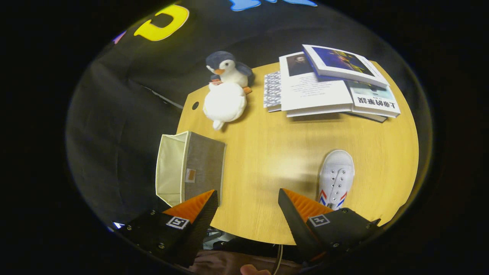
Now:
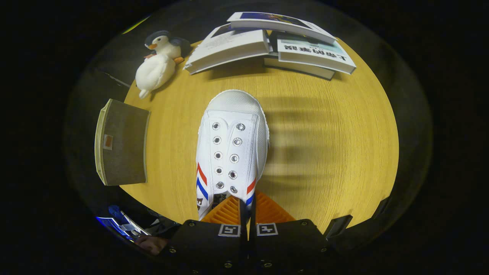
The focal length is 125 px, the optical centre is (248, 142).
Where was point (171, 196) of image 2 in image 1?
[253, 219]
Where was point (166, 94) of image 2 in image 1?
[245, 128]
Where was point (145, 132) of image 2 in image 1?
[221, 162]
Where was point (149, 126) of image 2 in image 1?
[227, 157]
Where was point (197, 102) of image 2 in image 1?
[286, 141]
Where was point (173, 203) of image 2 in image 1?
[254, 225]
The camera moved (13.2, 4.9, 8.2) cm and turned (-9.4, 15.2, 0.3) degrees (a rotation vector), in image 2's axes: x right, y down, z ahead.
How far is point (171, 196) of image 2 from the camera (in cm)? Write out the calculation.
Same point in image 1: (253, 219)
Lens distortion: too large to triangulate
Depth by eye ~ 25.4 cm
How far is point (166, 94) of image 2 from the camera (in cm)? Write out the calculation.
Same point in image 1: (245, 128)
Lens distortion: too large to triangulate
Depth by eye ~ 29.2 cm
